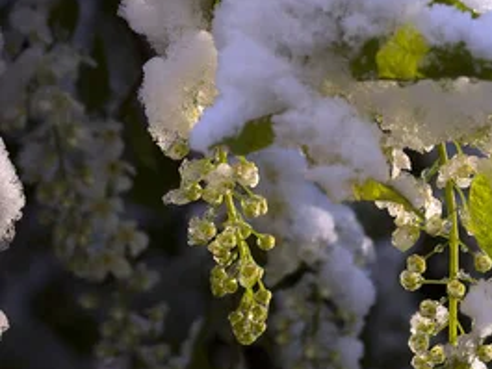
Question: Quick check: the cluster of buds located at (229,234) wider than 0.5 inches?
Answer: Yes.

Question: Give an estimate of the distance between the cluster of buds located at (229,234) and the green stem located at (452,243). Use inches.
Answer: Somewhere around 3.0 inches.

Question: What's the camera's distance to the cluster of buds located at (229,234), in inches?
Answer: Looks like 26.4 inches.

